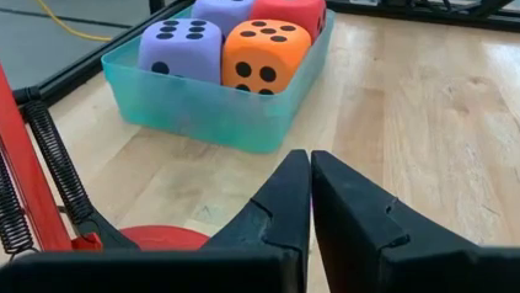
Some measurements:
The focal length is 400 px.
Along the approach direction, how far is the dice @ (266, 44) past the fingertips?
26.9 centimeters
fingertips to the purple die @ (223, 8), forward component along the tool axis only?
37.8 centimeters
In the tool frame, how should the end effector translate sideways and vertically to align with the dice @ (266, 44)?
1.6 centimeters left and 2.9 centimeters down
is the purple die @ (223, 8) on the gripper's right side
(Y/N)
N
